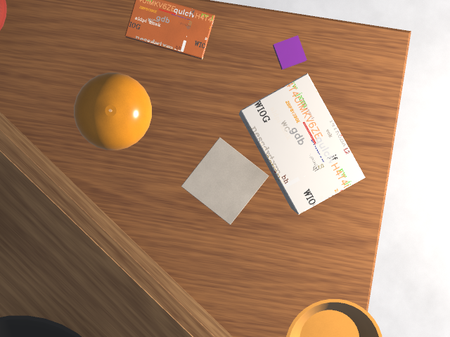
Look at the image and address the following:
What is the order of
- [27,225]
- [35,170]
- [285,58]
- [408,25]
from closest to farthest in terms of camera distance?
[27,225] < [35,170] < [285,58] < [408,25]

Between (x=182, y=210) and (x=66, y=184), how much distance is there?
113 millimetres

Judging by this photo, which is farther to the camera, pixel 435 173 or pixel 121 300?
pixel 435 173

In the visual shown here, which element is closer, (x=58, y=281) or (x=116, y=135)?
(x=58, y=281)

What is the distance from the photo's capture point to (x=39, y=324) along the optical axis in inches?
54.04

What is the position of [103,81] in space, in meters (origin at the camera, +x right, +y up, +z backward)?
(-0.112, 0.081, -1.668)

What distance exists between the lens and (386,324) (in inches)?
97.35

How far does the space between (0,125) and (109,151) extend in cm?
10.6

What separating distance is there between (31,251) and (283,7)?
111.9 cm

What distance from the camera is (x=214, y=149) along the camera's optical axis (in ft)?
5.47

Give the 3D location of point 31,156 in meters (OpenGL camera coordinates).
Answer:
(-0.183, 0.012, -1.717)

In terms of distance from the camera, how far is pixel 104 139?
5.467 ft

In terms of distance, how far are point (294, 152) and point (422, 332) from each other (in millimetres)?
974

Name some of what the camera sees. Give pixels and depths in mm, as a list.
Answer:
- cube (224,180): 1666 mm

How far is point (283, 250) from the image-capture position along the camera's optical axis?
1.73 metres

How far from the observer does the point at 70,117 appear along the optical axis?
5.654 feet

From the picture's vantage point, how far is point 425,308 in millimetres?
2473

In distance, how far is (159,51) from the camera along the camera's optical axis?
67.82 inches
